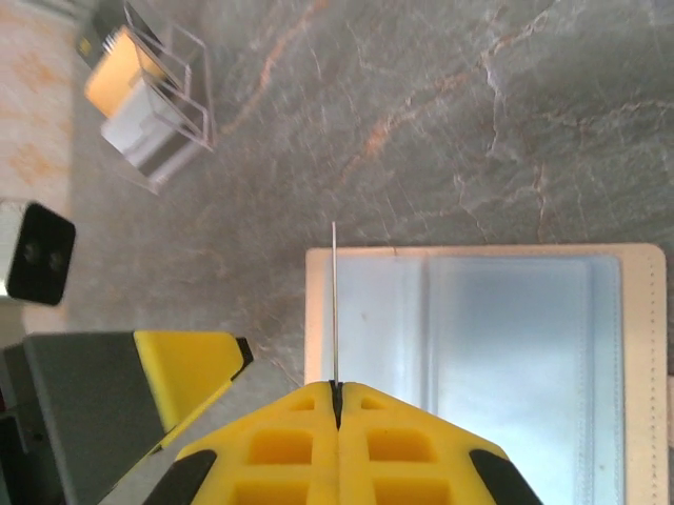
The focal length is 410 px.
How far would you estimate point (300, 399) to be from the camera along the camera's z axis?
8.1 cm

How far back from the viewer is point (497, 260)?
0.162 m

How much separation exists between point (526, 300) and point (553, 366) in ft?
0.082

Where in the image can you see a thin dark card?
[335, 305]

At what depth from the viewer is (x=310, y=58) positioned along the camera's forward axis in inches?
9.67

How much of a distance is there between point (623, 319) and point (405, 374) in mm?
88

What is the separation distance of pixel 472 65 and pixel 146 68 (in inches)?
9.25

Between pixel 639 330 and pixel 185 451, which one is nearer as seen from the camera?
pixel 185 451

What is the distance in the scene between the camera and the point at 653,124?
13.3 centimetres

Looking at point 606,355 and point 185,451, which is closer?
point 185,451

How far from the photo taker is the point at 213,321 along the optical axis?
30.8 cm

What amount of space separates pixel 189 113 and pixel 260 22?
8.8 centimetres

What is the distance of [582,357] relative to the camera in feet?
0.462

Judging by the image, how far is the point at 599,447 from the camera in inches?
5.40

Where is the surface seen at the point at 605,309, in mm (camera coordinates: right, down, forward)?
(89, 21, 138)

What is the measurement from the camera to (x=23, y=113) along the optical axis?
23.57 inches

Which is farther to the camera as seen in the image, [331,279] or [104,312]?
[104,312]

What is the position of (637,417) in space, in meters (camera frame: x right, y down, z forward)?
(0.095, 0.054, 0.131)
